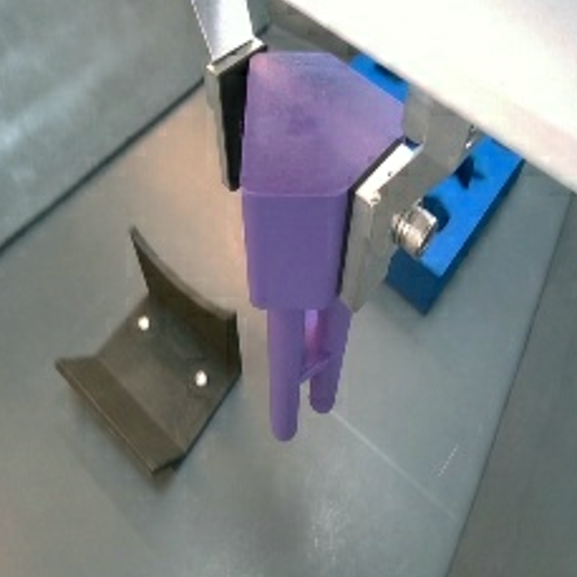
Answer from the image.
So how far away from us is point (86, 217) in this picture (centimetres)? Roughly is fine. 45 centimetres
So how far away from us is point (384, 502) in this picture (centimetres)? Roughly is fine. 32 centimetres
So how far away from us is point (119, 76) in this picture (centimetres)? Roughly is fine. 51 centimetres
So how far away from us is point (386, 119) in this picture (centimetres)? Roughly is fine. 12 centimetres
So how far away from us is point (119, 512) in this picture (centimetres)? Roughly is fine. 31 centimetres
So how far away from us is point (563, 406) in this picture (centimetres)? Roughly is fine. 31 centimetres
